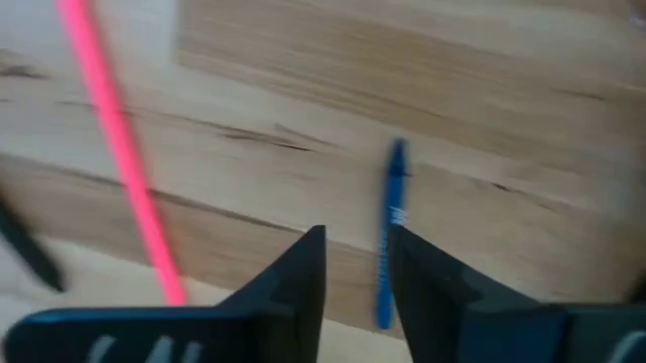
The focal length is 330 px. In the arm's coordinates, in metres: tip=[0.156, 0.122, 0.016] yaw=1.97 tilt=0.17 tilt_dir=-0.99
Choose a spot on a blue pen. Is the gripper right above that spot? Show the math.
Blue pen: pixel (394, 192)
Going straight down, the gripper lands at: (367, 198)
Error right in the image ~ 0.010 m
Error up in the image ~ 0.004 m
Image right, in the arm's axes = (cos(yaw), sin(yaw)) = (cos(1.97), sin(1.97)) = (-0.389, 0.921)
Image up, in the arm's axes = (-sin(yaw), cos(yaw)) = (-0.921, -0.389)
Move = error right * image right + error up * image up = 0.010 * (-0.389, 0.921) + 0.004 * (-0.921, -0.389) = (-0.008, 0.008) m
Goal = tip + move = (0.156, 0.122) + (-0.008, 0.008) = (0.148, 0.130) m
Distance to move = sqrt((-0.008)**2 + 0.008**2) = 0.011 m
Lined up (within 0.02 m)? 0.011 < 0.02, so yes
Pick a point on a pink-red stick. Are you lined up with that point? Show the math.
Pink-red stick: pixel (122, 160)
Going straight down, the gripper lands at: (367, 198)
Error right in the image ~ -0.108 m
Error up in the image ~ 0.013 m
Image right, in the arm's axes = (cos(yaw), sin(yaw)) = (cos(1.97), sin(1.97)) = (-0.389, 0.921)
Image up, in the arm's axes = (-sin(yaw), cos(yaw)) = (-0.921, -0.389)
Move = error right * image right + error up * image up = -0.108 * (-0.389, 0.921) + 0.013 * (-0.921, -0.389) = (0.030, -0.105) m
Goal = tip + move = (0.156, 0.122) + (0.030, -0.105) = (0.186, 0.017) m
Distance to move = sqrt(0.030**2 + (-0.105)**2) = 0.109 m
Lined up (within 0.02 m)? 0.109 >= 0.02, so no
